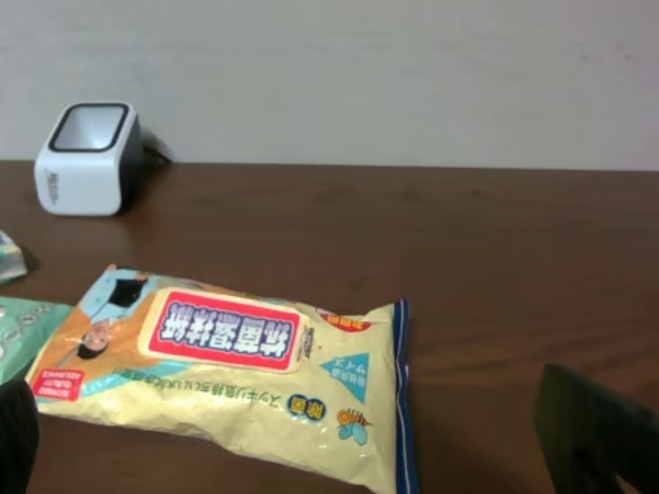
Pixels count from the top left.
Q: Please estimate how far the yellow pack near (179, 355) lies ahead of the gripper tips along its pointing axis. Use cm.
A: About 14.7 centimeters.
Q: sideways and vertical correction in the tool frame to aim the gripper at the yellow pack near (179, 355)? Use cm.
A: Left by 5.3 centimeters, down by 10.0 centimeters.
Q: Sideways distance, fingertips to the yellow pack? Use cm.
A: Left by 5.3 centimeters.
